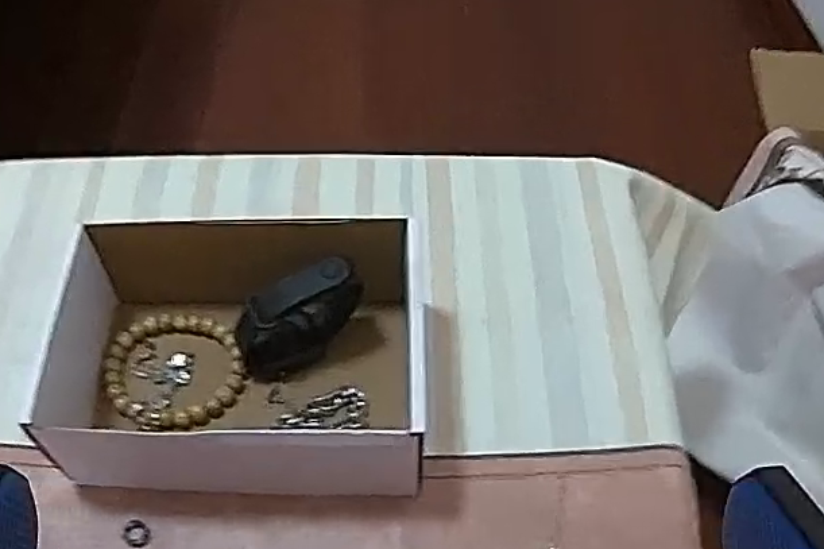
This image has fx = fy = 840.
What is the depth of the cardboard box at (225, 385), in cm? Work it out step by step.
Actual size ~ 13.7 cm
Edges: (225, 221), (225, 493)
Apparent size = 493 - 221 = 272 px
Distance = focal length * actual size / apparent size = 840 * 13.7 / 272 = 42.3 cm
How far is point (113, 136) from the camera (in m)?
1.22
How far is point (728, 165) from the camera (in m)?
1.16
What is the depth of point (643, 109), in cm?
123.3
